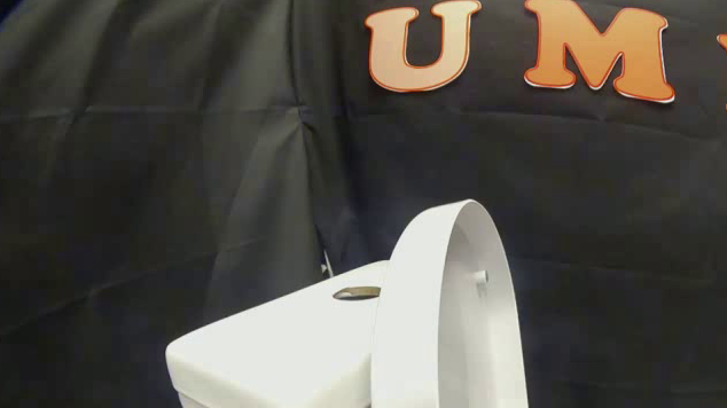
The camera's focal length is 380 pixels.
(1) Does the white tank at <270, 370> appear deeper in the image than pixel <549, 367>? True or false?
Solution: false
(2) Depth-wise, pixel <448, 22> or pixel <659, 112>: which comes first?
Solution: The closer one is pixel <659, 112>.
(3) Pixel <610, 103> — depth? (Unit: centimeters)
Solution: Close to 76.9 centimetres.
